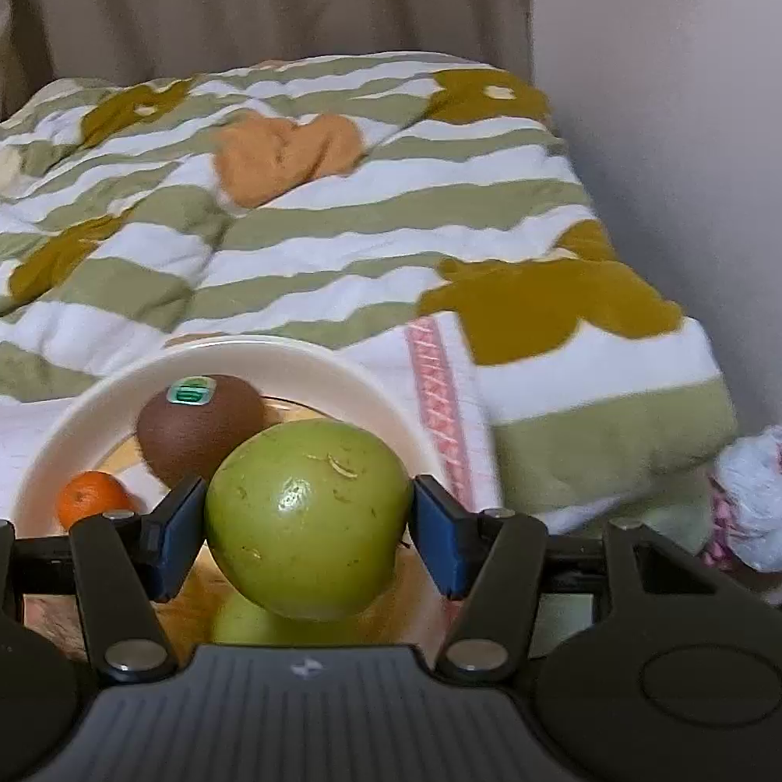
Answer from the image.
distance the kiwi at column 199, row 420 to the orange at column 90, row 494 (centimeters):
6
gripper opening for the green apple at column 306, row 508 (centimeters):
4
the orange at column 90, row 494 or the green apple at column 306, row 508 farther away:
orange
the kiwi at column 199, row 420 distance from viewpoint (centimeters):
25
